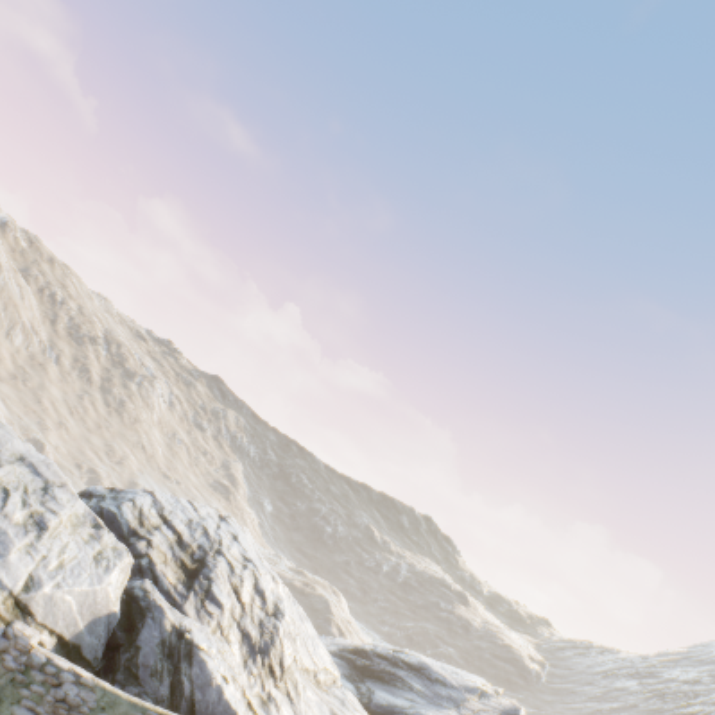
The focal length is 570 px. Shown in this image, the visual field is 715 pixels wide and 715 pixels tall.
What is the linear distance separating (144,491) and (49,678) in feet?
42.4

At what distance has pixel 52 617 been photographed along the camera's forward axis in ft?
46.5

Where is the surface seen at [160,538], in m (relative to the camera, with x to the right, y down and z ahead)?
(-7.79, 7.17, 22.18)

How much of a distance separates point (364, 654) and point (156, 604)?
23.6m

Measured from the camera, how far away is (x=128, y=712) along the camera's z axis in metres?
12.9

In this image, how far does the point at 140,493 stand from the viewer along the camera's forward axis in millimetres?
24339

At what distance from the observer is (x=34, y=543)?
14872mm

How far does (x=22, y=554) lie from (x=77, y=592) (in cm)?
182

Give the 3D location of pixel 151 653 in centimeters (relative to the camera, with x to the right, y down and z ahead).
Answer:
(-592, 849, 1600)

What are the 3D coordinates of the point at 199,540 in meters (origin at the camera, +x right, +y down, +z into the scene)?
(-6.96, 8.07, 24.75)

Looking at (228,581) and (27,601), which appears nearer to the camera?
(27,601)

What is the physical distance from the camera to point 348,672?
112ft

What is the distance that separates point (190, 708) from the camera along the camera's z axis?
15653 millimetres

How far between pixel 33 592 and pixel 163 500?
1190cm

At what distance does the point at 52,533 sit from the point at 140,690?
4.94 m

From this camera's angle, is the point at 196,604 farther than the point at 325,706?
No

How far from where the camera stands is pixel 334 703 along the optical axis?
25.7 m

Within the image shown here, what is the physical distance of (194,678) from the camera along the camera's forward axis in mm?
16125

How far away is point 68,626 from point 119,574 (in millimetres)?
2511

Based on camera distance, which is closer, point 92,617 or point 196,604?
point 92,617

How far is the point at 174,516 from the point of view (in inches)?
979

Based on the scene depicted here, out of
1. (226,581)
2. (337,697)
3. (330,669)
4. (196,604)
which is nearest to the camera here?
(196,604)

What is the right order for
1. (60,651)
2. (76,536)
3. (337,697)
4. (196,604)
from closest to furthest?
1. (60,651)
2. (76,536)
3. (196,604)
4. (337,697)
